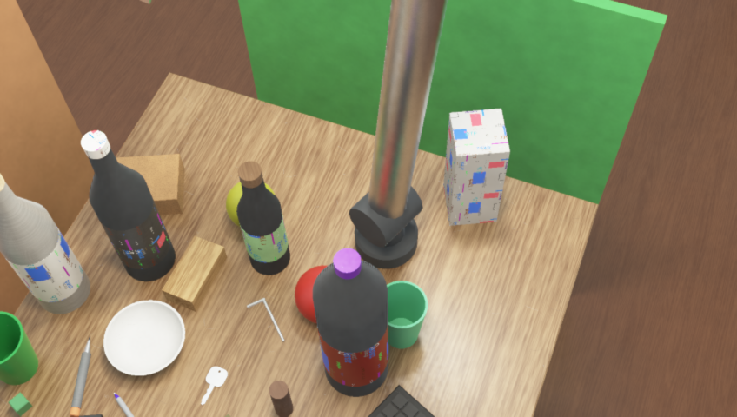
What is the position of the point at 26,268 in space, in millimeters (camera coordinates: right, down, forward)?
(-445, 77, 1200)

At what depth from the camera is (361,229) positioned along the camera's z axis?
1.300 meters

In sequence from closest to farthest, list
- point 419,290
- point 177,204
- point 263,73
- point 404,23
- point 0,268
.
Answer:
point 404,23, point 419,290, point 177,204, point 0,268, point 263,73

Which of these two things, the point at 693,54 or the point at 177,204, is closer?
the point at 177,204

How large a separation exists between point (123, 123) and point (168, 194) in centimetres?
122.7

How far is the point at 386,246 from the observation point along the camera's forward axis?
4.350 feet

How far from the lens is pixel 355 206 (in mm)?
1269

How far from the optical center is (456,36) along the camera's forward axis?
5.254ft

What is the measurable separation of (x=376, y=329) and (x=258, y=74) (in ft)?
3.189

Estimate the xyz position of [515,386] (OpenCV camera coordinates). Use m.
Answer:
(0.200, 0.241, 1.252)

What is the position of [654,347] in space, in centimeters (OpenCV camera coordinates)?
(66.7, 32.4, 215.3)

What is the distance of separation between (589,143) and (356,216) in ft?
2.025

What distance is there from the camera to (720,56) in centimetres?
260.2

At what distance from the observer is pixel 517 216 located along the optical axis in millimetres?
1390

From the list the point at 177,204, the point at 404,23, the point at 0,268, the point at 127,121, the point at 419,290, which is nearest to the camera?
the point at 404,23

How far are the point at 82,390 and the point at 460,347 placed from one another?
1.705 ft

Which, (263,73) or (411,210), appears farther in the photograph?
(263,73)

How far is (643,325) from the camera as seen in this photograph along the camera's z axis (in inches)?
85.90

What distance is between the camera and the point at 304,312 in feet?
4.146

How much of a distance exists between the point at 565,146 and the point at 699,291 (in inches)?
28.33

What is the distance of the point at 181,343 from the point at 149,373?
0.057 meters

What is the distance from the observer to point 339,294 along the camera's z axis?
1.029 metres

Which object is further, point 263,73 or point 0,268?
point 263,73
